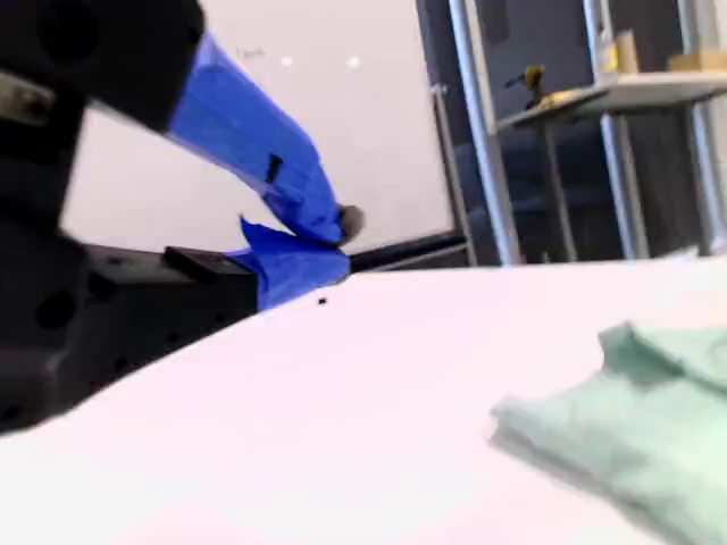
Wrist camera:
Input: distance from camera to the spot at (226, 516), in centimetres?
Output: 18.0 centimetres.
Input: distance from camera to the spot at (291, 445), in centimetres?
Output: 22.4 centimetres.
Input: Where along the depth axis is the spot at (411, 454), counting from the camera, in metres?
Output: 0.193 metres.
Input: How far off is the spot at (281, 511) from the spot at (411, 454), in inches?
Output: 2.0 inches.
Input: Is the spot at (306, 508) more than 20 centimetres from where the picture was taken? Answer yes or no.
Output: No.
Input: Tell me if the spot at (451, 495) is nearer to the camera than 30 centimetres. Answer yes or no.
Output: Yes.
